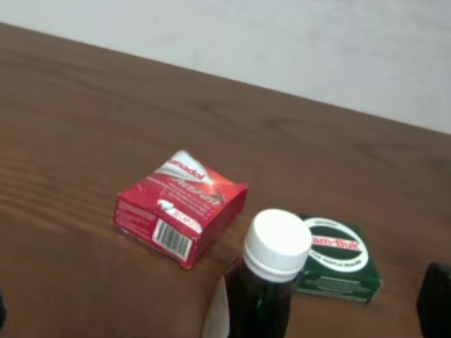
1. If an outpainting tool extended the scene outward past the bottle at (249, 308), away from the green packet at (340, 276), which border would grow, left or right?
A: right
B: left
B
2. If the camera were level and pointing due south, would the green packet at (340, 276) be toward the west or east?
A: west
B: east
A
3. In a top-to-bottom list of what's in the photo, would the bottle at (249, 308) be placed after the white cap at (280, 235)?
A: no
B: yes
B
